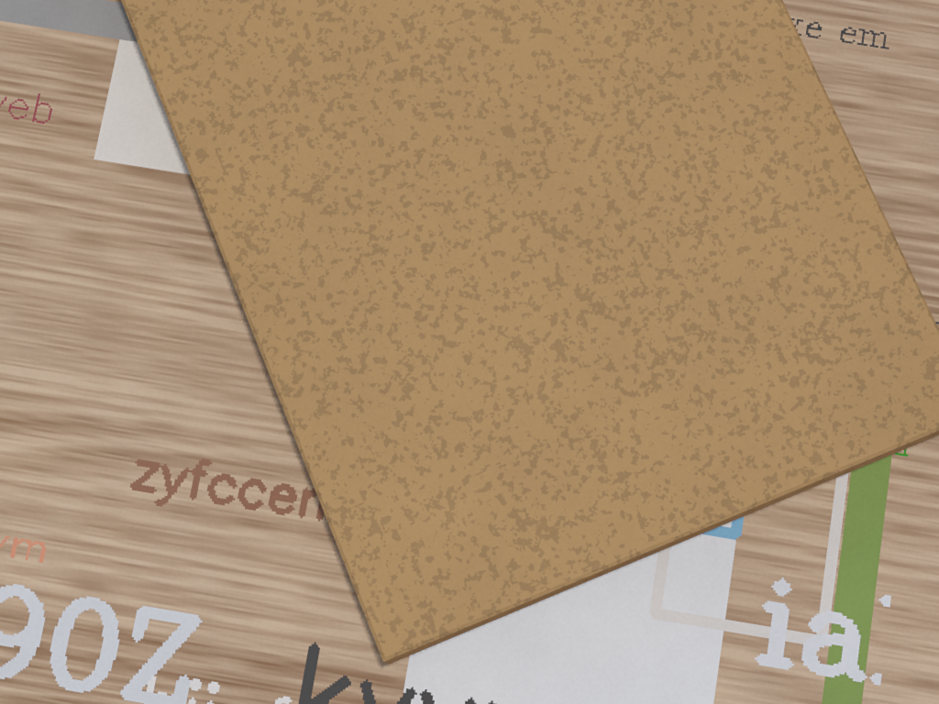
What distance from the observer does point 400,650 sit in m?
0.391

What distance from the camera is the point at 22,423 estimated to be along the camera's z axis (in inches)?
16.88

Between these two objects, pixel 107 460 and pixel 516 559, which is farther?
pixel 107 460

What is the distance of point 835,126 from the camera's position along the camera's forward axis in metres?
0.413

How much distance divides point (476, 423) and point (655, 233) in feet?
0.200

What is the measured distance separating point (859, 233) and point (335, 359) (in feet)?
0.411

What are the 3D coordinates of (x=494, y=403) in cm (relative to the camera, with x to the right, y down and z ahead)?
(0.6, 1.2, 40.1)

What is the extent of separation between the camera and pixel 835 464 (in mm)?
398

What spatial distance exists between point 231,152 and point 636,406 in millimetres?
112

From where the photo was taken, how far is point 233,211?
0.411 meters

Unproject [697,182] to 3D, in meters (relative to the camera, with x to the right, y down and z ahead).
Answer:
(0.053, -0.040, 0.411)

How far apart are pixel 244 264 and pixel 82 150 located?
6.4 centimetres

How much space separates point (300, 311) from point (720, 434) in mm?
100

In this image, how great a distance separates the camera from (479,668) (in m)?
0.416

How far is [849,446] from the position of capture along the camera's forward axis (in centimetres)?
39.9

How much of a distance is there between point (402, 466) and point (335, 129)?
82 mm

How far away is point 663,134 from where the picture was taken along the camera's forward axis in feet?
1.356

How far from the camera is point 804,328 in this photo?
0.404 meters

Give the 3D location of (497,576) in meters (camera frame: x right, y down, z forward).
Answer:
(0.006, 0.050, 0.394)
